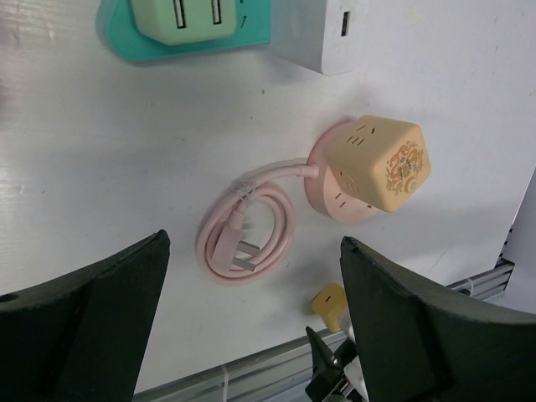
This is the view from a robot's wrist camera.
> If the robot exchanged the positions of the beige cube socket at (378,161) and the teal socket block at (118,31), would the teal socket block at (118,31) appear on the right or left of the beige cube socket?
1) right
2) left
1
> If the image were rotated by 180 degrees, would the yellow plug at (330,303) lie to the right or left of the teal socket block at (118,31)?
1) right
2) left
2
> Taking the top-left corner as the origin, which would have the maximum y pixel coordinate, the teal socket block at (118,31) or the yellow plug?
1) the teal socket block
2) the yellow plug
2
> In the picture, is moving to the beige cube socket from the centre a move towards or away from the left edge?
1) towards
2) away from
2
> If the arm drove the camera straight at either of the beige cube socket or the yellow plug at the same speed, which would leave less time to stop before impact?
1) the yellow plug
2) the beige cube socket
2
